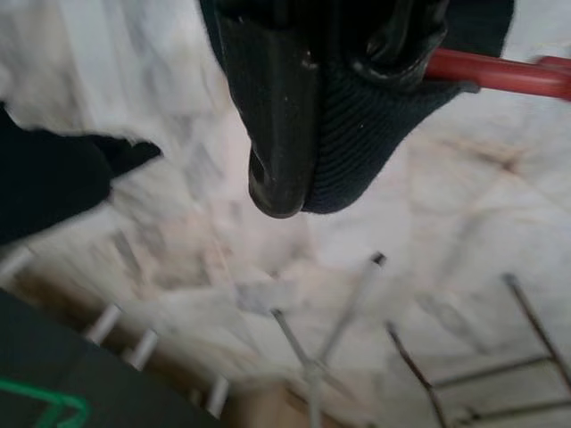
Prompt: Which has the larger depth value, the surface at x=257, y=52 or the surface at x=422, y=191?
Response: the surface at x=422, y=191

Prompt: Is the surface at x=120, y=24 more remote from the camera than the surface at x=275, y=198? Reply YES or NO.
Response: YES

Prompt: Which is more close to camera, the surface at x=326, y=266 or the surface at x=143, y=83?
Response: the surface at x=143, y=83

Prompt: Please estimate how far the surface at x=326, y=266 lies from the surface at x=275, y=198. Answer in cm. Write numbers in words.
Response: one hundred five centimetres

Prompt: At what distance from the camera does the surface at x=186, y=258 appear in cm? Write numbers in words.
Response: one hundred twenty-two centimetres

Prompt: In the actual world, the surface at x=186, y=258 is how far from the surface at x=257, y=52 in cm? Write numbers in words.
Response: one hundred twenty-one centimetres

